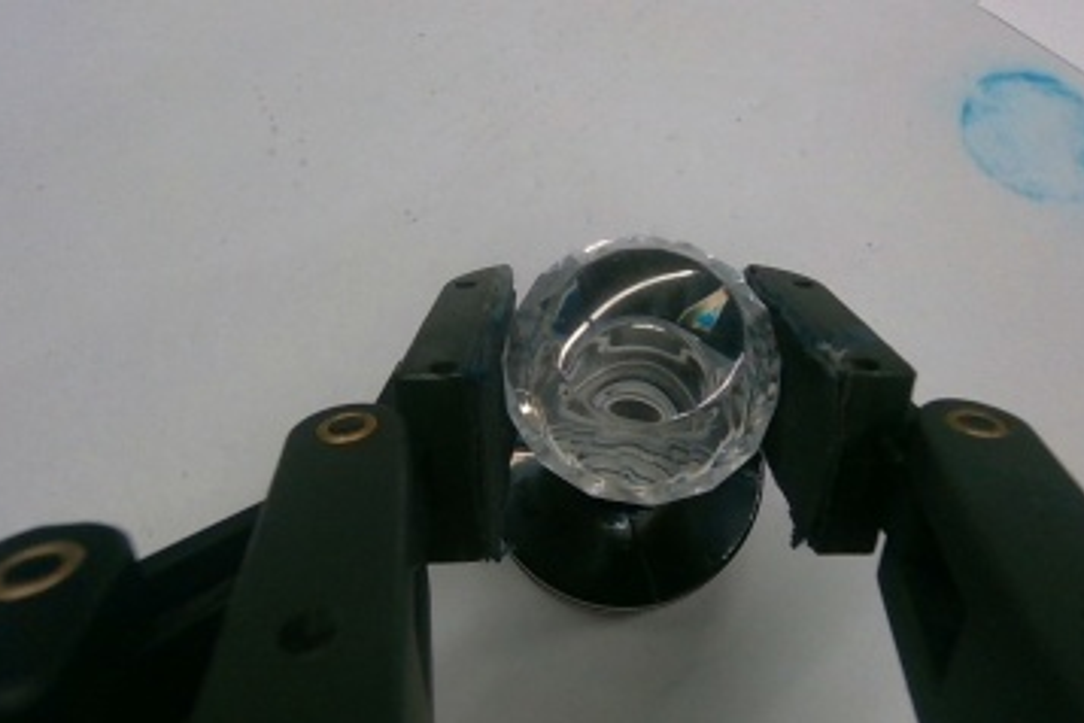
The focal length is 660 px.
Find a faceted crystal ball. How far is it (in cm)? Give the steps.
Location: (642, 350)
Endpoints: (505, 370), (778, 370)
Span in pixels = 778 - 505 = 273 px
Real span: about 3.7 cm
Distance = focal length * real span / span in pixels = 660 * 3.7 / 273 = 8.9 cm
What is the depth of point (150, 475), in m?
0.142
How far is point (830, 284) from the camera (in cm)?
16.7
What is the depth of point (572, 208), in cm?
17.4
